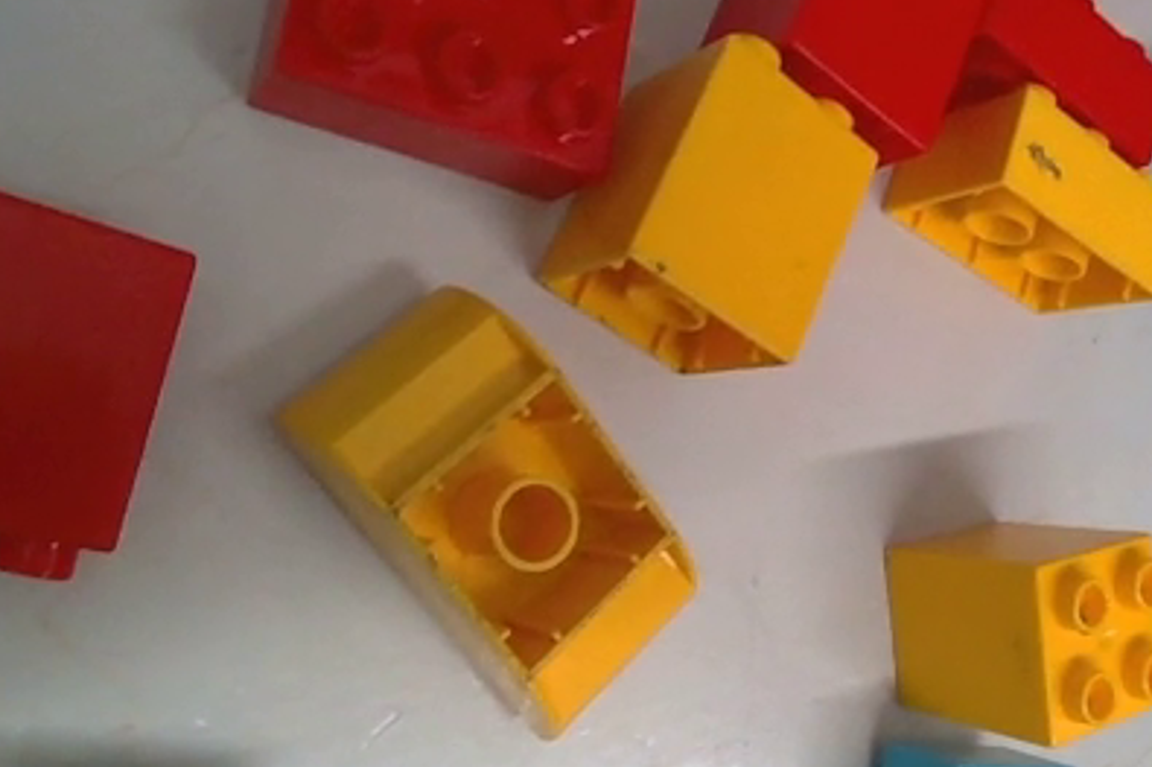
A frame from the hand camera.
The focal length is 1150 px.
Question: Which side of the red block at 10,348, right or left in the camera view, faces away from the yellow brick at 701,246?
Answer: left

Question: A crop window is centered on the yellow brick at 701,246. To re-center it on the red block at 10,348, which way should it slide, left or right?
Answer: left

